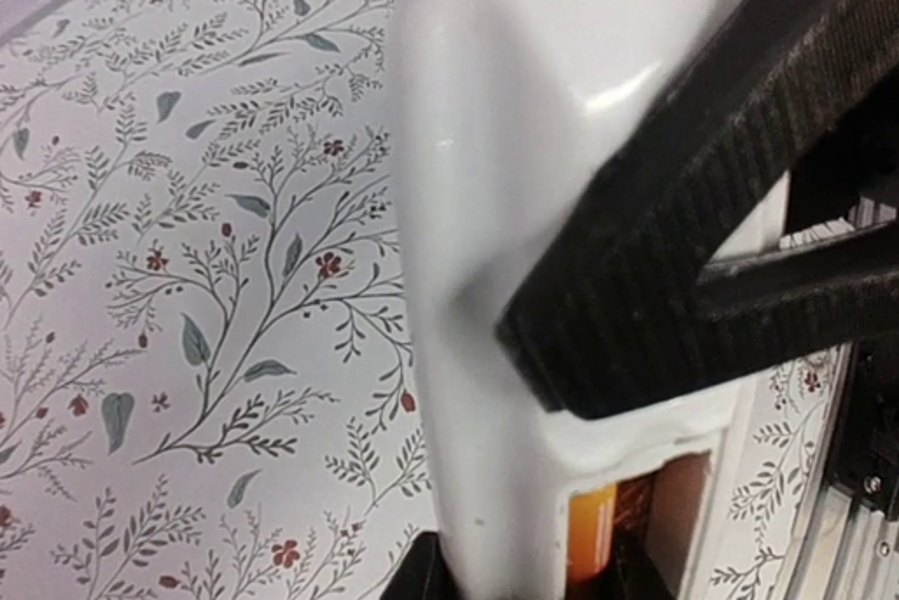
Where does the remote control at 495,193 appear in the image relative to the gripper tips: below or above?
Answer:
above
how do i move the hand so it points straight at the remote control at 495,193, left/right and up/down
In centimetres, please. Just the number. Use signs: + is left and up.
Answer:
[+0.3, +6.9]
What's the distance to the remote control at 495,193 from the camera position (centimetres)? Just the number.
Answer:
5.3
